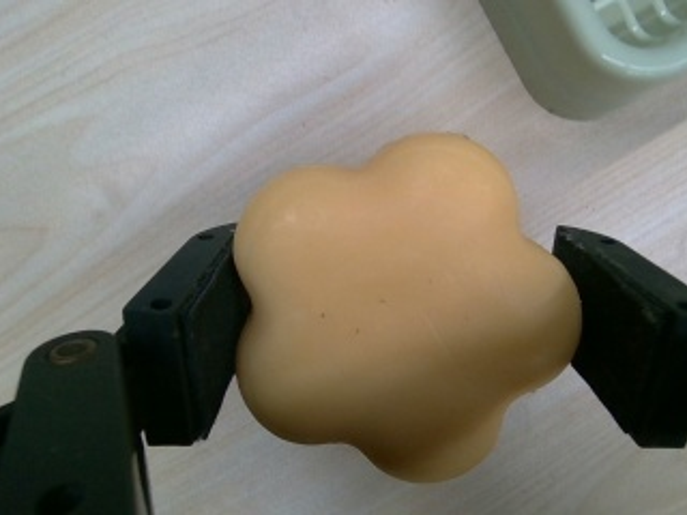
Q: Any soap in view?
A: yes
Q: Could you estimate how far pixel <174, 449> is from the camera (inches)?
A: 5.8
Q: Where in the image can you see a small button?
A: no small button in view
